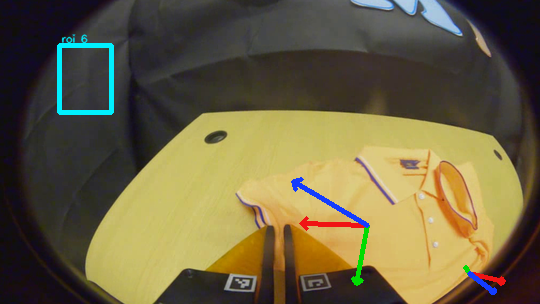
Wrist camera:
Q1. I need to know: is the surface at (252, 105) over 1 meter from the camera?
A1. no

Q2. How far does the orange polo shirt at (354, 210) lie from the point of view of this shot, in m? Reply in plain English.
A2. About 0.177 meters from the camera.

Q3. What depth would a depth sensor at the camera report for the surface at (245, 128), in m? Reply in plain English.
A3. Estimated at 0.418 meters.

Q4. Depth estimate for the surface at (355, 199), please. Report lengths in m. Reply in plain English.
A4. That's 0.189 meters.

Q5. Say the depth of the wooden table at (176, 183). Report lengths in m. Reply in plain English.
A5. 0.276 meters.

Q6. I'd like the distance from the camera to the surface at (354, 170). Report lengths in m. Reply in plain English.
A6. Its depth is about 0.233 meters.

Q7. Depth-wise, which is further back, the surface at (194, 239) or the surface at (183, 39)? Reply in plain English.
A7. The surface at (183, 39).

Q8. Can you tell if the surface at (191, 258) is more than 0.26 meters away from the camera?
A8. no

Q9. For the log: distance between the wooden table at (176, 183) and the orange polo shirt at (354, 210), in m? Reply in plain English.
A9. It comes to 0.289 meters.

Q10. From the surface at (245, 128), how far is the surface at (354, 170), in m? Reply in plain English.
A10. 0.282 meters or so.

